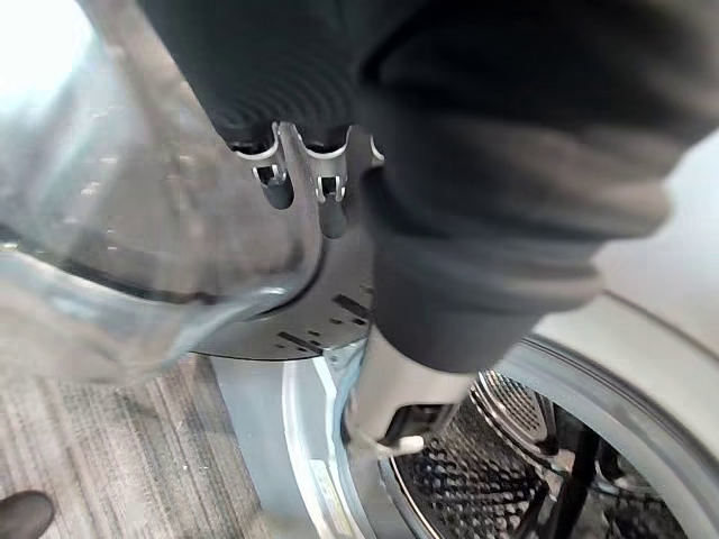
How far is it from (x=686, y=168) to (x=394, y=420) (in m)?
0.175

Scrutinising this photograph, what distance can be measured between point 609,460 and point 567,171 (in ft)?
2.121

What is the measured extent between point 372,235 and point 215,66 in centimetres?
4.6

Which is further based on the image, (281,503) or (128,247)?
(281,503)

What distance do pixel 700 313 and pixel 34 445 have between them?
637 millimetres

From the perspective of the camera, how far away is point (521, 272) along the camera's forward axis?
0.073 metres

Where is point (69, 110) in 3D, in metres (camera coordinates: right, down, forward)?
(-0.139, -0.084, 0.162)

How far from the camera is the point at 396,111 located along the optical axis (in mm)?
64

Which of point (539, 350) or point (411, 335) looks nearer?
point (411, 335)

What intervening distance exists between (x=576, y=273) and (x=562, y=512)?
0.653 meters

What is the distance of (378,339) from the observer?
100mm

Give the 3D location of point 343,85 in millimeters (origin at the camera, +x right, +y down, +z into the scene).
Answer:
(-5, -43, 73)

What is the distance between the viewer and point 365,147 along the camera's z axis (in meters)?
0.154

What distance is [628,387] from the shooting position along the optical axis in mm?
196

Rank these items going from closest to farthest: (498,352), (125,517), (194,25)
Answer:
(194,25)
(498,352)
(125,517)

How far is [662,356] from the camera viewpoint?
181 millimetres

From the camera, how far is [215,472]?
0.530 meters

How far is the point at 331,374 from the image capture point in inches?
14.72

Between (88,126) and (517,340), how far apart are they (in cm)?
20.6

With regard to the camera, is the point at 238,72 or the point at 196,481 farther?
the point at 196,481

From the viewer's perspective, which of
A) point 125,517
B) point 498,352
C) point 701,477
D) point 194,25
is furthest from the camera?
point 125,517

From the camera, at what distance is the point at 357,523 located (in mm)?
394

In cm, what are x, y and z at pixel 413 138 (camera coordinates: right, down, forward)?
(0.8, -2.8, 6.4)
